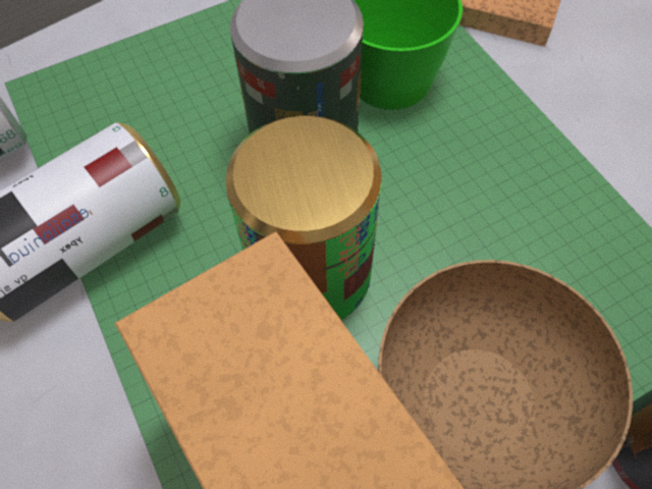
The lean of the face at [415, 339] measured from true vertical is 36°.
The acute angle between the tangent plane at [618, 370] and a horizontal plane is 88°.
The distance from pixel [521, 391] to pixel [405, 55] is 21.4 cm.
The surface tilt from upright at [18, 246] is 54°.
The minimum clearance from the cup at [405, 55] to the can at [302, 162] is 9.5 cm.
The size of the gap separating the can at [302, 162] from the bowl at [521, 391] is 2.8 cm.
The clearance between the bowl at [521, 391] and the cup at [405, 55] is 14.7 cm.
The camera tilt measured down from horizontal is 61°.
